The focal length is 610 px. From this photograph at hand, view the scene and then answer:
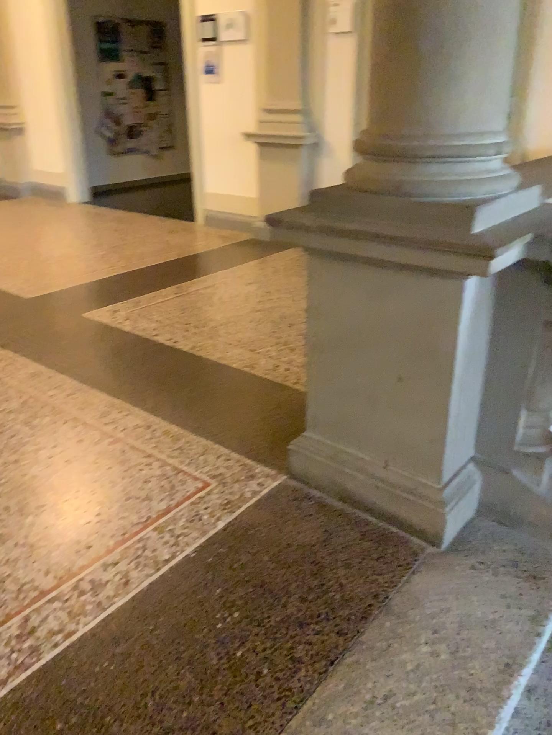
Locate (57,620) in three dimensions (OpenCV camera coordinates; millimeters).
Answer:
(-552, 663, 1548)

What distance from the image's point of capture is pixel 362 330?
1.74 meters

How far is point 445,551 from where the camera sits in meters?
1.79

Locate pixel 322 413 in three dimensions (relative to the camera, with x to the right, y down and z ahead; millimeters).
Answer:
(150, 172, 1939)

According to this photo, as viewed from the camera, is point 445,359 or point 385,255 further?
point 445,359

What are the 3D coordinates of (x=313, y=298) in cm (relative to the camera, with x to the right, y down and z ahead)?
(11, -18, 179)

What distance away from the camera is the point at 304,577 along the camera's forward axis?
168 centimetres

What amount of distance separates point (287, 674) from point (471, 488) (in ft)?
2.68

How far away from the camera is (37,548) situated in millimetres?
1788

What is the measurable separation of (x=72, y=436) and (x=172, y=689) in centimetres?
124

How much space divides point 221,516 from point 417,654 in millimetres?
725

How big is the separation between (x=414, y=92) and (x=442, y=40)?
13 cm

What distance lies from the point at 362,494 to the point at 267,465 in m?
0.43

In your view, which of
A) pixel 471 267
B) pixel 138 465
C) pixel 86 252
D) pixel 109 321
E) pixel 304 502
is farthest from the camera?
pixel 86 252

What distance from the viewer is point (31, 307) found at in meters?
3.75

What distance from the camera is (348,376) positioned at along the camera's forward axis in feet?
5.99

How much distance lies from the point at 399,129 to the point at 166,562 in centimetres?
134

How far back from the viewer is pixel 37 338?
3301mm

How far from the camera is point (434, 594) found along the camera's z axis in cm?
162

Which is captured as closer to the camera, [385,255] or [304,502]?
[385,255]

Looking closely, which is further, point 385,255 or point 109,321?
point 109,321

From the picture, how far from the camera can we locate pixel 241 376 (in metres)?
2.85

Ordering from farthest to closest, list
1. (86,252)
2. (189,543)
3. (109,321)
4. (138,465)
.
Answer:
(86,252)
(109,321)
(138,465)
(189,543)
